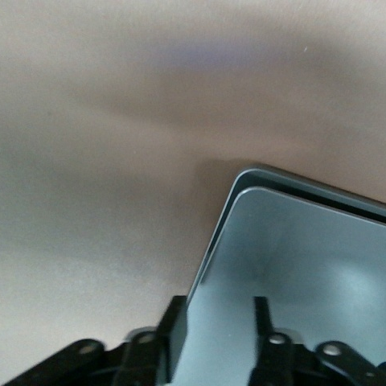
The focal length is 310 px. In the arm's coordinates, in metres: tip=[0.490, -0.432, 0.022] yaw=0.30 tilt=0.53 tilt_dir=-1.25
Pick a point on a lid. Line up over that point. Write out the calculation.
Lid: pixel (325, 265)
Going straight down, the gripper lands at: (220, 278)
Gap right in the image ≈ 0.061 m
Gap up in the image ≈ 0.009 m
Image right, in the arm's axes = (cos(yaw), sin(yaw)) = (cos(0.30), sin(0.30)) = (0.955, 0.296)
Image up, in the arm's axes = (-sin(yaw), cos(yaw)) = (-0.296, 0.955)
Move = gap right * image right + gap up * image up = 0.061 * (0.955, 0.296) + 0.009 * (-0.296, 0.955) = (0.056, 0.027) m
Target = tip + move = (0.490, -0.432) + (0.056, 0.027) = (0.546, -0.405) m
Length of the move = sqrt(0.056^2 + 0.027^2) = 0.062 m
Lined up before moving (within 0.02 m)? 0.062 >= 0.02, so no
